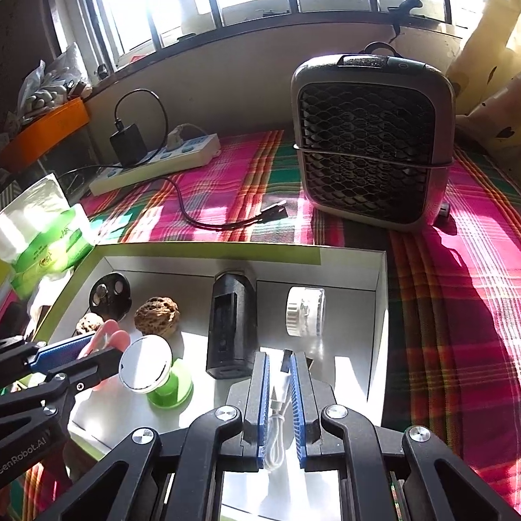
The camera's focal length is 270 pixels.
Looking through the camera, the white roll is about 13.5 centimetres away.
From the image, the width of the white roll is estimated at 1.9 centimetres.
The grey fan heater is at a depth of 14.7 centimetres.
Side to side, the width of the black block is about 2.7 centimetres.
